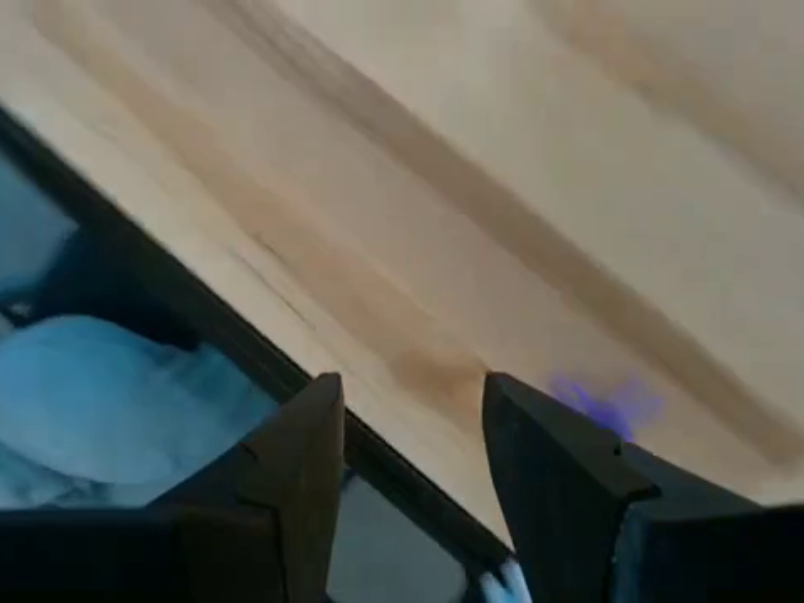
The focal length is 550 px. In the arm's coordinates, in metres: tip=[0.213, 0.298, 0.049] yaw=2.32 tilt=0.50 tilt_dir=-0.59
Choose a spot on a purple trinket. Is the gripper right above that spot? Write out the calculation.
Purple trinket: pixel (608, 402)
Where the gripper would land: (498, 290)
Error right in the picture ≈ 0.034 m
Error up in the picture ≈ -0.028 m
Picture right, in the arm's axes = (cos(yaw), sin(yaw)) = (cos(2.32), sin(2.32)) = (-0.681, 0.732)
Picture up, in the arm's axes = (-sin(yaw), cos(yaw)) = (-0.732, -0.681)
Move = error right × picture right + error up × picture up = 0.034 × (-0.681, 0.732) + (-0.028) × (-0.732, -0.681) = (-0.003, 0.044) m
Goal = tip + move = (0.213, 0.298) + (-0.003, 0.044) = (0.210, 0.342) m
Length of the move = √((-0.003)² + 0.044²) = 0.044 m
Lined up (within 0.02 m)? 0.044 ≥ 0.02, so no
